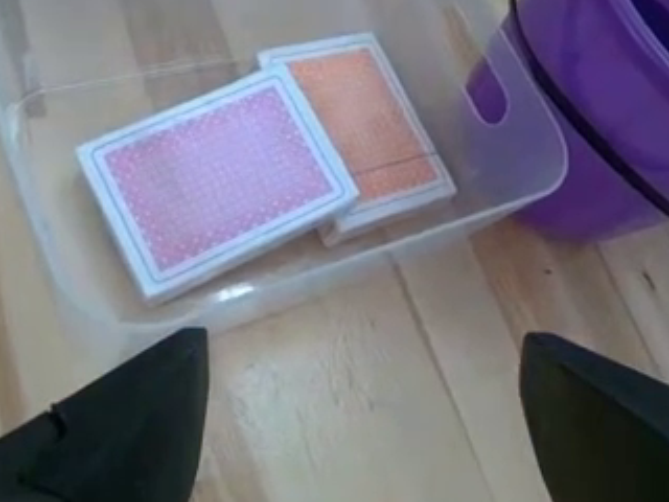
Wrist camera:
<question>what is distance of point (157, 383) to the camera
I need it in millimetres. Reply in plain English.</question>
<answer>Relative to the camera, point (157, 383) sits at a depth of 82 millimetres.</answer>
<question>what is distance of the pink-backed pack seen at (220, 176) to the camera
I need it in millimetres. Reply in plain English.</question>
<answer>Relative to the camera, the pink-backed pack seen at (220, 176) sits at a depth of 261 millimetres.</answer>
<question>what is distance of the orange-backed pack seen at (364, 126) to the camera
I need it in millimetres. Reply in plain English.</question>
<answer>Relative to the camera, the orange-backed pack seen at (364, 126) sits at a depth of 310 millimetres.</answer>
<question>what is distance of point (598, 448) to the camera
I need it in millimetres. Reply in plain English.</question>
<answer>Relative to the camera, point (598, 448) sits at a depth of 85 millimetres.</answer>
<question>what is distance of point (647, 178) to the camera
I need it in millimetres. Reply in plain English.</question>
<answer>Relative to the camera, point (647, 178) sits at a depth of 266 millimetres.</answer>
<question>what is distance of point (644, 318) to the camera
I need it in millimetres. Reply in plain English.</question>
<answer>Relative to the camera, point (644, 318) sits at a depth of 364 millimetres.</answer>
